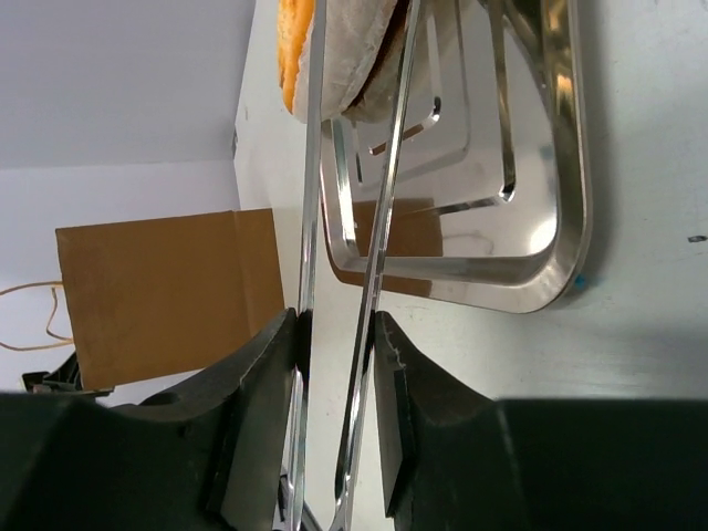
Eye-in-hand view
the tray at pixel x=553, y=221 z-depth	14.7 centimeters.
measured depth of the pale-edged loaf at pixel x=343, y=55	23.7 centimeters.
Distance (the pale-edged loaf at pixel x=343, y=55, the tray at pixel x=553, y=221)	15.4 centimeters.
